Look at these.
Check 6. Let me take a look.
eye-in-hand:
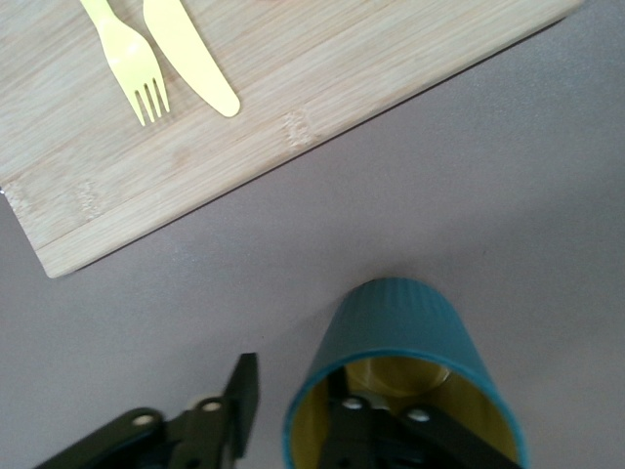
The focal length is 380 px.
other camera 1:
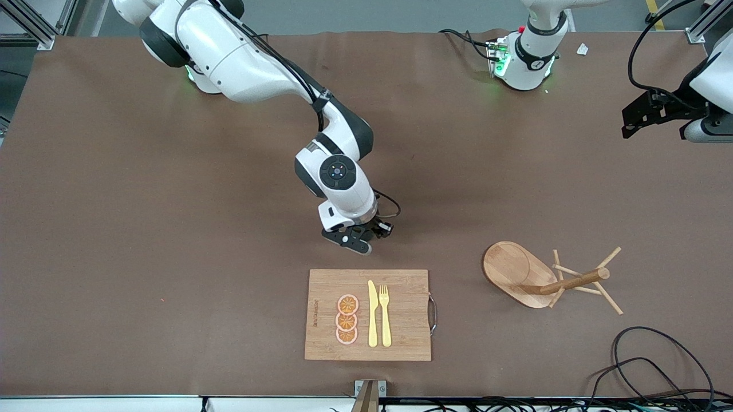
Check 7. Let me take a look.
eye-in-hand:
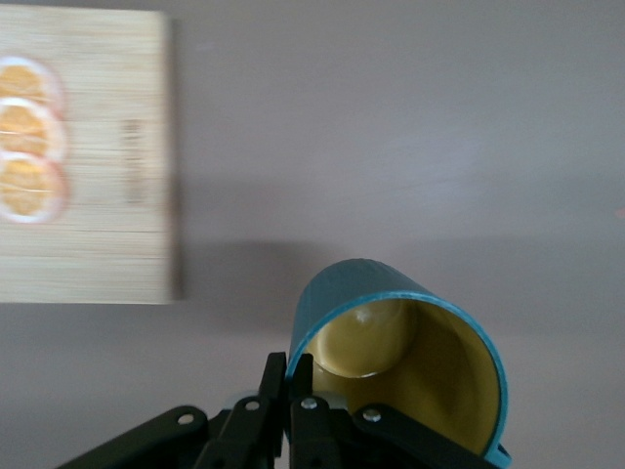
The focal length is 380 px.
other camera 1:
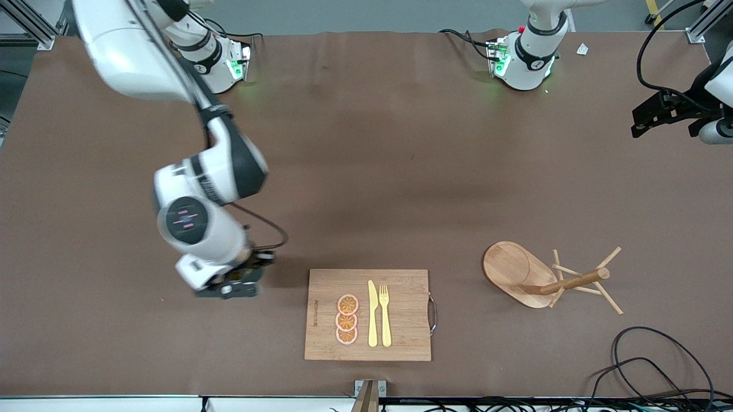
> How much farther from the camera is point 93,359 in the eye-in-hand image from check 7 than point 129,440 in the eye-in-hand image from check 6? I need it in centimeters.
24.4 cm.
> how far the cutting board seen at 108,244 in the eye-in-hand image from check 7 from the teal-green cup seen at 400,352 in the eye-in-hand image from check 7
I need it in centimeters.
Roughly 25.0 cm.
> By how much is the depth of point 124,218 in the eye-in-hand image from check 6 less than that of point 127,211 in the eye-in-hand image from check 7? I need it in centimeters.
8.3 cm.
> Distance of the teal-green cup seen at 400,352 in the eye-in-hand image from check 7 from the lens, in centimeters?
Roughly 21.7 cm.
